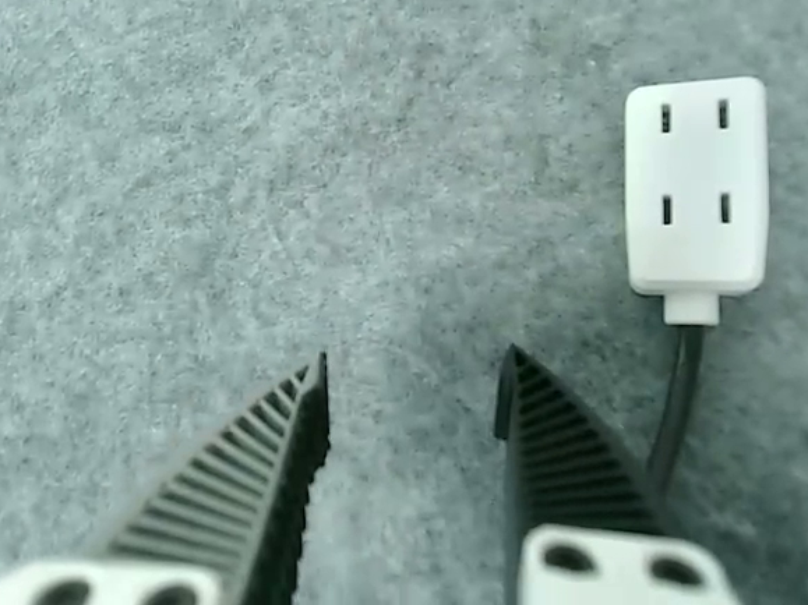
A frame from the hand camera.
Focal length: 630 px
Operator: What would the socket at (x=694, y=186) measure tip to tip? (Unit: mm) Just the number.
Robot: 56
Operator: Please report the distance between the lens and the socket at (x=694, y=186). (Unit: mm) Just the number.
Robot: 143
